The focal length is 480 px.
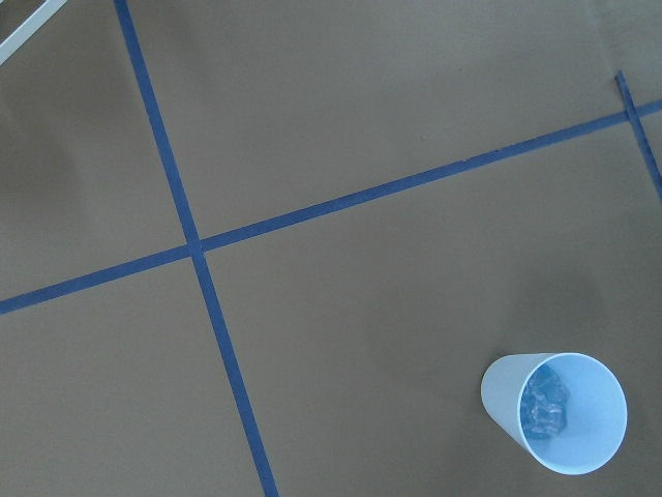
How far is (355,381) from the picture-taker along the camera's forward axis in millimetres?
380

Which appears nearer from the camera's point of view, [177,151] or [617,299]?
[177,151]

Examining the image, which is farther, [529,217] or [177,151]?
[529,217]

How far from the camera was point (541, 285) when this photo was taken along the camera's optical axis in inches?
15.92

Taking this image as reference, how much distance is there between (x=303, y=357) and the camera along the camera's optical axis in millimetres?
378

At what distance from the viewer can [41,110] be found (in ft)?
1.23

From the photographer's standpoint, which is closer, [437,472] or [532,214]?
[437,472]

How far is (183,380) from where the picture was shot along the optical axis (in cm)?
36.6

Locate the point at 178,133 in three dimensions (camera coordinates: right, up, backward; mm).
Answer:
(-122, 94, -384)

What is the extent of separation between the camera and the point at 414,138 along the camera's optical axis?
40.5 centimetres

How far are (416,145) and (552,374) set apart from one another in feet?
0.70

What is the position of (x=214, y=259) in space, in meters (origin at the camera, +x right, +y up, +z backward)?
(-0.092, -0.006, -0.378)

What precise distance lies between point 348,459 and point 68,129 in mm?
336

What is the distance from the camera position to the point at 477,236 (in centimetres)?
40.3

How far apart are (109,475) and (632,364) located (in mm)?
428

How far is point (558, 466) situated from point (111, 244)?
1.161 ft

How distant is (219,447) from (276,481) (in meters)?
0.05

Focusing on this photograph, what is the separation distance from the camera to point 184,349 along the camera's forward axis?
0.37 meters

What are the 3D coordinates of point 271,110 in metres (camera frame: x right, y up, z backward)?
(-0.049, 0.115, -0.394)

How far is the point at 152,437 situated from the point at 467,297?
0.27 metres

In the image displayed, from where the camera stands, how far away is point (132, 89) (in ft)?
1.26
